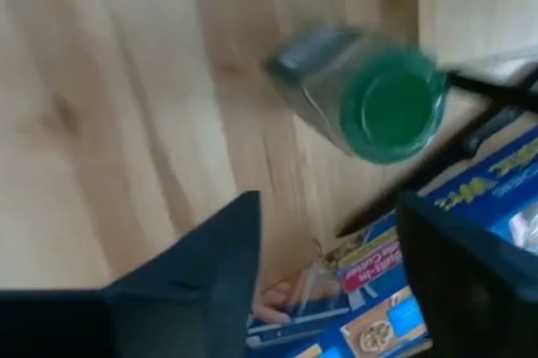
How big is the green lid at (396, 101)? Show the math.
Real size ~ 4.3 cm
Endpoints: (360, 155), (425, 58)
Size in the image = sqrt((425 - 360)**2 + (155 - 58)**2) = 117 px
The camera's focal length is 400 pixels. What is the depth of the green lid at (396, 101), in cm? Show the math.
Distance from the camera = focal length * real size / size in the image = 400 * 4.3 / 117 = 14.7 cm
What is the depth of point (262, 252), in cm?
27.5
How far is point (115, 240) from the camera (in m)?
0.240
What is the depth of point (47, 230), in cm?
22.6
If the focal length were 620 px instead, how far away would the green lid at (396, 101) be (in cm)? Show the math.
Distance from the camera = focal length * real size / size in the image = 620 * 4.3 / 117 = 22.8 cm
